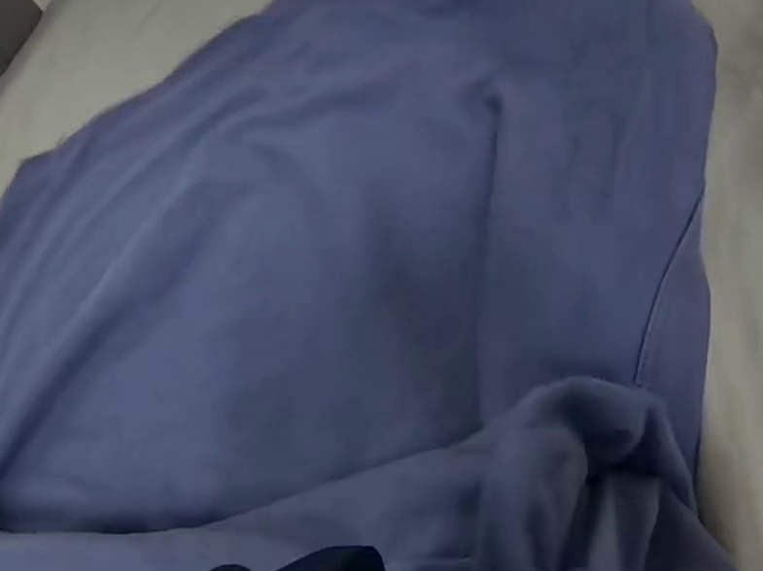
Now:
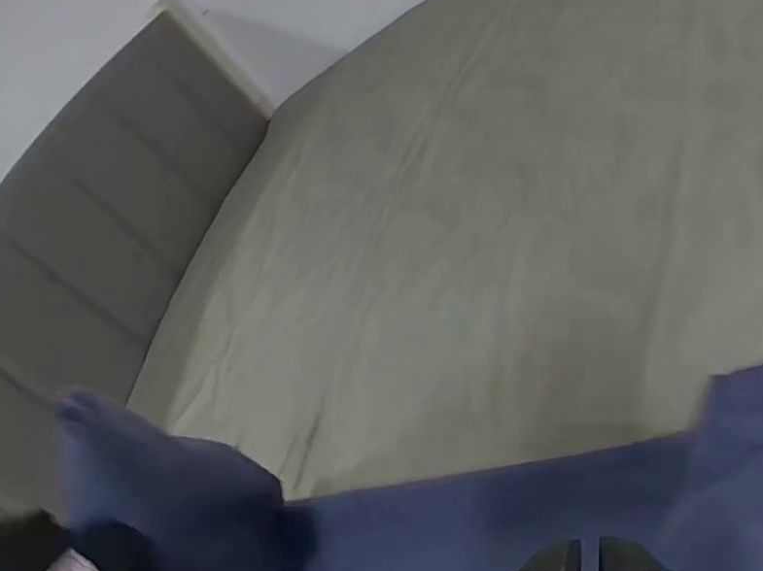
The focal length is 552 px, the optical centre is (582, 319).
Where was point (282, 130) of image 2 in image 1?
[41, 29]
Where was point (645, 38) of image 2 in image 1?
out of view
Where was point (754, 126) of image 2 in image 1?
[363, 164]
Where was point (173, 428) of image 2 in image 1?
out of view
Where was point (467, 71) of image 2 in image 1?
out of view
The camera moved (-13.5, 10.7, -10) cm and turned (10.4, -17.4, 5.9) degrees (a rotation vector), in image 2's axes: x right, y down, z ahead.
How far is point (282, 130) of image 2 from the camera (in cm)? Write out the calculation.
In image 1: (41, 29)
Lens distortion: too large to triangulate
Depth ≈ 91.5 cm
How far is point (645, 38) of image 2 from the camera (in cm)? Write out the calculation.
In image 1: out of view, so can't triangulate
Depth ≈ 45.0 cm
